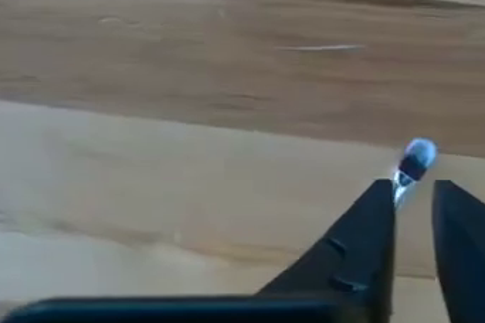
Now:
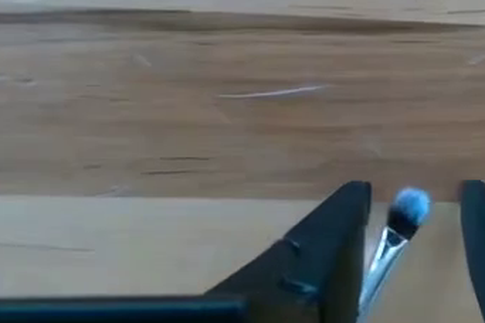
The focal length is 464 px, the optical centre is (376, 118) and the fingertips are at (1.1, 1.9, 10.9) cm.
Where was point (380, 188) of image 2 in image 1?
[394, 135]
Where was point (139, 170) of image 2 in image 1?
[209, 103]
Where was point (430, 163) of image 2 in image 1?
[437, 117]
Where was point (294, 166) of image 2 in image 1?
[326, 110]
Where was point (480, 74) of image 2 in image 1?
[483, 47]
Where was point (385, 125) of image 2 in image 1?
[403, 82]
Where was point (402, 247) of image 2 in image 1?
[411, 186]
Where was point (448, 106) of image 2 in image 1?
[456, 71]
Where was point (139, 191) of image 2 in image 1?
[206, 120]
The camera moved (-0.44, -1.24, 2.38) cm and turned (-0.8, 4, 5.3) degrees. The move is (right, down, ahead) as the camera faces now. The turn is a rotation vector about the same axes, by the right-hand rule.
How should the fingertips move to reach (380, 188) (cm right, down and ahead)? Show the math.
Same point in image 1: (394, 135)
Lens distortion: small
Corrected for the turn = (394, 135) rotated by (0.8, -4, -5.3) degrees = (363, 128)
Disparity in y = 128 - 188 = -60 px
Pixels from centre = 128 - 118 = 10 px
Depth = (focal length × move down - pixels from centre × move ahead) / disparity = (464 × (-1.24) - 10 × 2.38) / (-60) = (-575.36 - 23.8) / (-60) = -599.16 / (-60) = 10.0 cm
Right of the camera = (x - centre x) × depth / focal length = (380 - 376) × 10.0 / 464 = 0.1 cm
Down from the camera = (y - centre y) × depth / focal length = (188 - 118) × 10.0 / 464 = 1.5 cm
From the fingertips = (right, down, depth) - fingertips = (0.1, 1.5, 10.0) - (1.1, 1.9, 10.9) = (-1.0, -0.4, -0.9) cm
Between the fingers? yes
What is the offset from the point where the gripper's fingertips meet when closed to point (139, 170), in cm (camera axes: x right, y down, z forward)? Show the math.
Same point in image 1: (209, 103)
Lens distortion: small
Corrected for the turn = (209, 103) rotated by (0.8, -4, -5.3) degrees = (170, 113)
Disparity in y = 113 - 170 = -57 px
Pixels from centre = 113 - 118 = -5 px
Depth = (focal length × move down - pixels from centre × move ahead) / disparity = (464 × (-1.24) - (-5) × 2.38) / (-57) = (-575.36 - (-11.9)) / (-57) = -563.46 / (-57) = 9.9 cm
Right of the camera = (x - centre x) × depth / focal length = (139 - 376) × 9.9 / 464 = -5.1 cm
Down from the camera = (y - centre y) × depth / focal length = (170 - 118) × 9.9 / 464 = 1.1 cm
From the fingertips = (right, down, depth) - fingertips = (-5.1, 1.1, 9.9) - (1.1, 1.9, 10.9) = (-6.2, -0.8, -1.0) cm
Between the fingers? no
